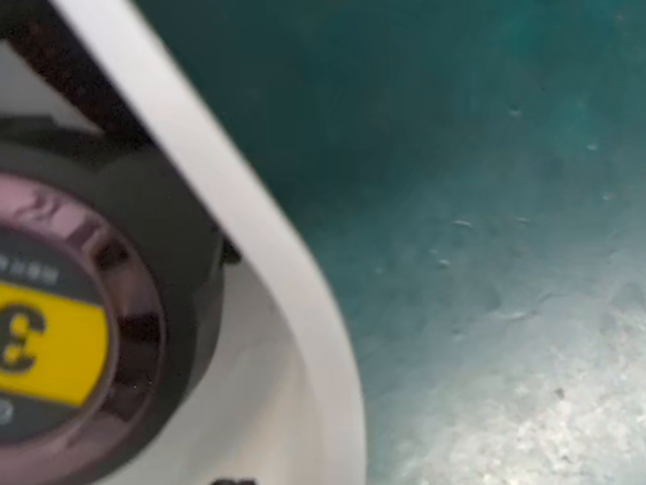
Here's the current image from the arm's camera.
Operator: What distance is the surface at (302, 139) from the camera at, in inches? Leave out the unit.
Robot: 5.6
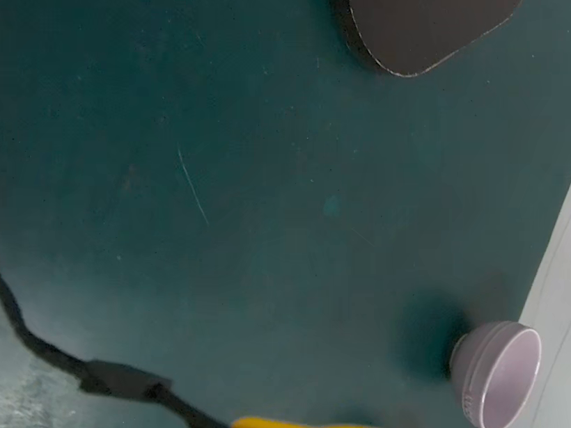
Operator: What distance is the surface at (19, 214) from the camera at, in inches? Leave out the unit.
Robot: 9.5
